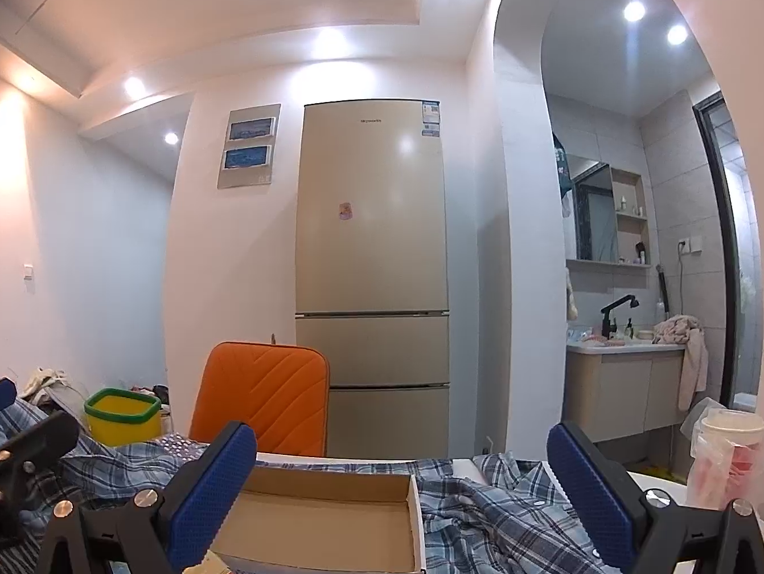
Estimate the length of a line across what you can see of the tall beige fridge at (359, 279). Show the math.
Real span ≈ 51.4 cm
Endpoints: (296, 280), (446, 278)
Span in pixels = √((446 - 296)² + (280 - 278)²) = 150 px
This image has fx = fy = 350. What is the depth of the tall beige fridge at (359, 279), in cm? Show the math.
Distance from the camera = focal length · real span / span in pixels = 350 · 51.4 / 150 = 119.9 cm
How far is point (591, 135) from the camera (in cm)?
172.1
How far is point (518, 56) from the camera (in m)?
1.207
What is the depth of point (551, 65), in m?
1.451
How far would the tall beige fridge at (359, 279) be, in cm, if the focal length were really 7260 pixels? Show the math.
Distance from the camera = focal length · real span / span in pixels = 7260 · 51.4 / 150 = 2487.8 cm
